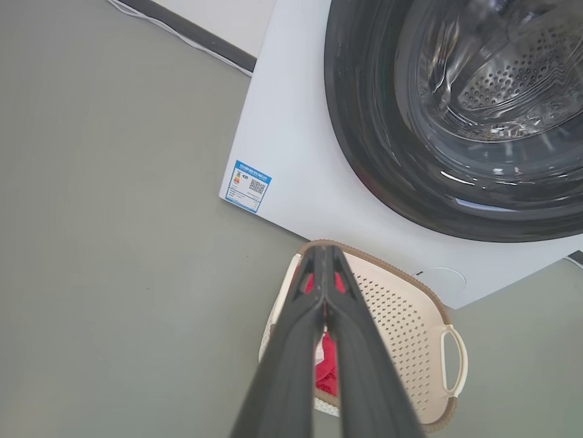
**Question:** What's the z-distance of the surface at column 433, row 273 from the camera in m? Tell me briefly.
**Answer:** Estimated at 0.601 m.

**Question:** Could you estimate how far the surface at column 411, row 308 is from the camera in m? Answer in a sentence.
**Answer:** I'd say 0.537 m.

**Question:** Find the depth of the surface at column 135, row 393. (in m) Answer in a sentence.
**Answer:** Its depth is about 0.426 m.

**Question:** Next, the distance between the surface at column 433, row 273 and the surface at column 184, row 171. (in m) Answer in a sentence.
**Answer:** They're about 0.576 m apart.

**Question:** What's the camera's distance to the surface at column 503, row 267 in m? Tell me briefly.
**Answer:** Estimated at 0.530 m.

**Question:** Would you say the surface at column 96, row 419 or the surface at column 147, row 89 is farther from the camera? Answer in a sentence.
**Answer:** The farther one is the surface at column 147, row 89.

